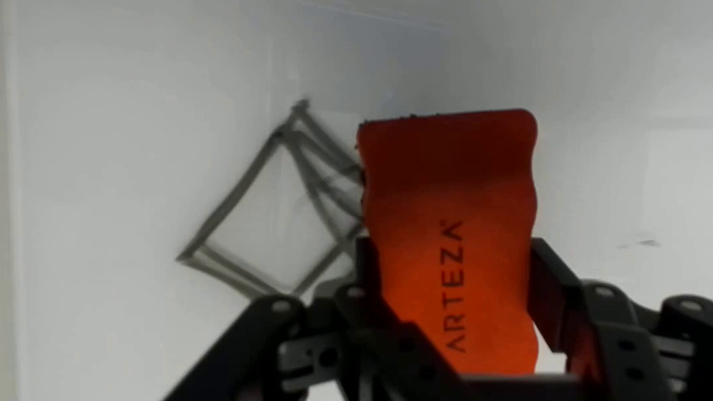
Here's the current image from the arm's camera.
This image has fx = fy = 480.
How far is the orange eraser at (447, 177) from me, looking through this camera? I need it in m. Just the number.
0.154

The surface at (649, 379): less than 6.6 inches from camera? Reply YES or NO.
YES.

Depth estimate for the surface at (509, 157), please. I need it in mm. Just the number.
156

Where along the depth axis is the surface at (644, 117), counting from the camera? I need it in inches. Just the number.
8.5

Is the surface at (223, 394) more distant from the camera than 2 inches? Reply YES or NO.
YES.

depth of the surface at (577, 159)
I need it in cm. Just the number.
21.9

